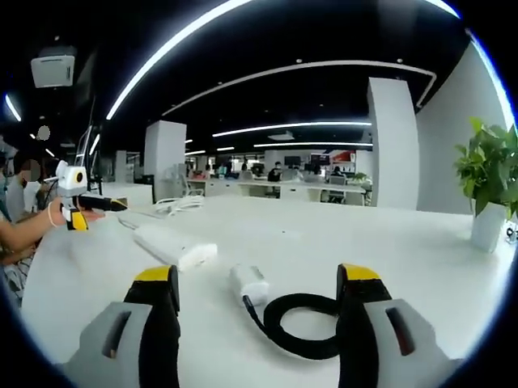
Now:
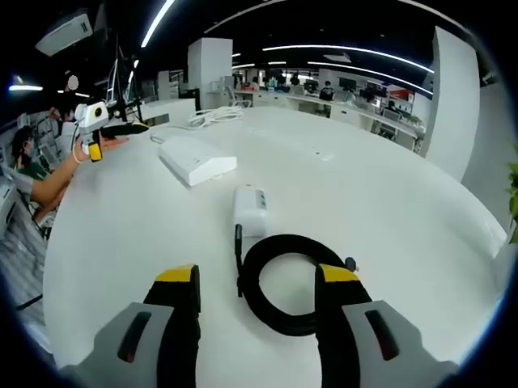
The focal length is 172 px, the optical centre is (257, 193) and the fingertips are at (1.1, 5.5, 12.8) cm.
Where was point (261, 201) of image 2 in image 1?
[258, 274]
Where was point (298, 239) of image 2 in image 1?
[302, 296]
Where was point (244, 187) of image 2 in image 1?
[237, 266]
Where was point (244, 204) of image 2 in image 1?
[245, 279]
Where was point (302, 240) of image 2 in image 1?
[305, 296]
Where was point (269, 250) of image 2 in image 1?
[281, 306]
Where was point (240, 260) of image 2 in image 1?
[260, 322]
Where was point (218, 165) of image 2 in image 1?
[202, 251]
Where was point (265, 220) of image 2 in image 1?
[267, 288]
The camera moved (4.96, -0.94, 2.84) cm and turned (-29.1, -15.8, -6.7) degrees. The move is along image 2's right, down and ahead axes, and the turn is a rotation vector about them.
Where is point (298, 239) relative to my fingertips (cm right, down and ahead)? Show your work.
Match in image 1: (302, 296)
Lens distortion: significant, but it mostly cancels in the depth
Corrected for the turn = (302, 296) rotated by (29.1, 15.8, 6.7) degrees = (339, 210)
Disparity in x = 339 − 298 = 41 px
Pixels from centre = 339 − 257 = 82 px
Depth = (focal length × move right − pixels from centre × move ahead) / disparity = (172 × 4.96 − 82 × 2.84) / 41 = (853.12 − 232.88) / 41 = 620.24 / 41 = 15.1 cm
Right of the camera ≈ 3.8 cm
Down from the camera ≈ 4.2 cm
From the fingertips = (right, down, depth) − fingertips = (3.8, 4.2, 15.1) − (1.1, 5.5, 12.8) = (2.7, -1.3, 2.3) cm
Would closing now pinch that exact spot? no
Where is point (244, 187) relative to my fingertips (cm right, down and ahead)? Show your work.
Match in image 1: (237, 266)
Lens distortion: small
Corrected for the turn = (237, 266) rotated by (29.1, 15.8, 6.7) degrees = (283, 174)
Disparity in x = 283 − 244 = 39 px
Pixels from centre = 283 − 257 = 26 px
Depth = (focal length × move right − pixels from centre × move ahead) / disparity = (172 × 4.96 − 26 × 2.84) / 39 = (853.12 − 73.84) / 39 = 779.28 / 39 = 20.0 cm
Right of the camera = (x − centre x) × depth / focal length = (244 − 257) × 20.0 / 172 = -1.5 cm
Down from the camera = (y − centre y) × depth / focal length = (187 − 193) × 20.0 / 172 = -0.7 cm
From the fingertips = (right, down, depth) − fingertips = (-1.5, -0.7, 20.0) − (1.1, 5.5, 12.8) = (-2.6, -6.2, 7.2) cm
Would closing now pinch that exact spot? no
